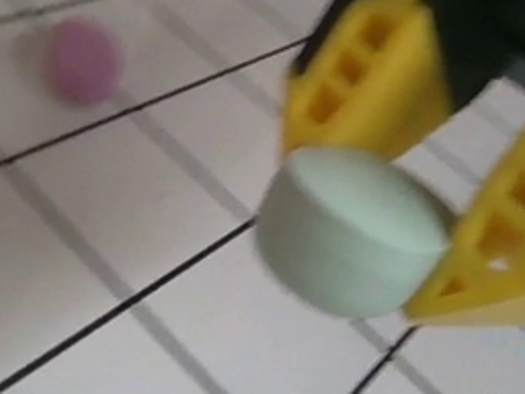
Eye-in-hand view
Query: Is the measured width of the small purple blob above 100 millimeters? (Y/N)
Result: N
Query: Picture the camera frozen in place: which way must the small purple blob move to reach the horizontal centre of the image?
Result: right
